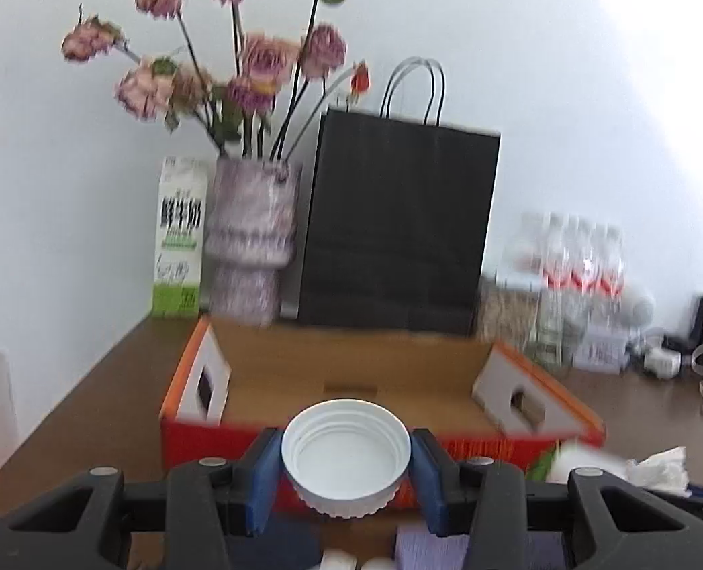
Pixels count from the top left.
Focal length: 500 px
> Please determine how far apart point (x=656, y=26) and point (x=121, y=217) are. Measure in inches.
42.0
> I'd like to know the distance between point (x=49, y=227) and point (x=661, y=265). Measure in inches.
45.7
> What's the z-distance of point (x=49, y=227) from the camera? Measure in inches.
30.7
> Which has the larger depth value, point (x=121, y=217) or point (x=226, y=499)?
point (x=121, y=217)
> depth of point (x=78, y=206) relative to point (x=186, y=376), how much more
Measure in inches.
16.0
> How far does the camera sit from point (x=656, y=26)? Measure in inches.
30.0
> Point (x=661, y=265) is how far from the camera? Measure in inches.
34.0
